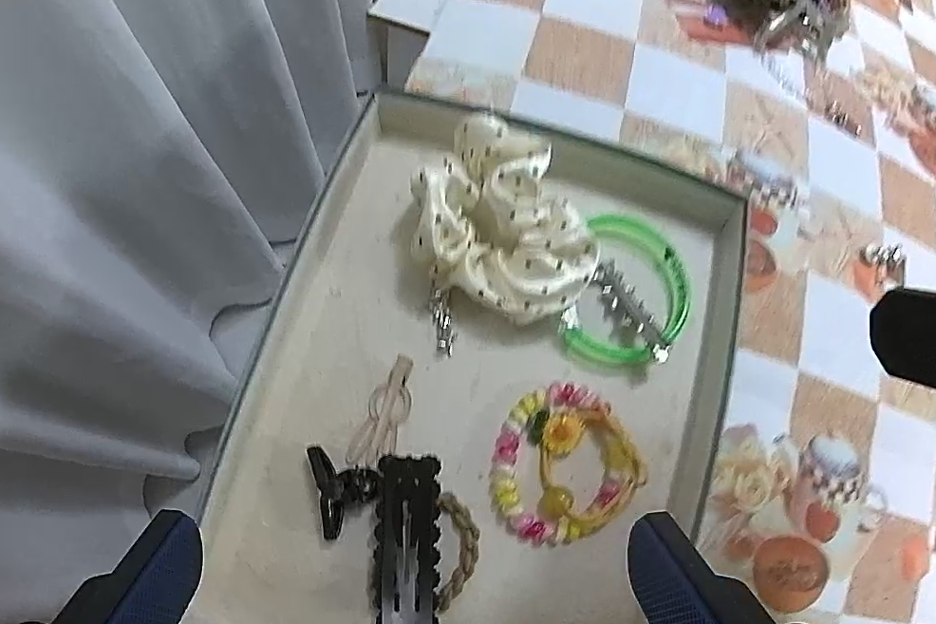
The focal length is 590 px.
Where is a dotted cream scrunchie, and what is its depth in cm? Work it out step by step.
Location: (494, 236)
Endpoints: (414, 175), (595, 266)
Apparent size = √((595 - 414)² + (266 - 175)²) = 203 px
Physical size ≈ 9.3 cm
Distance = focal length · physical size / apparent size = 590 · 9.3 / 203 = 27.0 cm
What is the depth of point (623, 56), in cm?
33.1
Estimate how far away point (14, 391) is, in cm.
41.9
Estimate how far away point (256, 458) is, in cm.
27.9
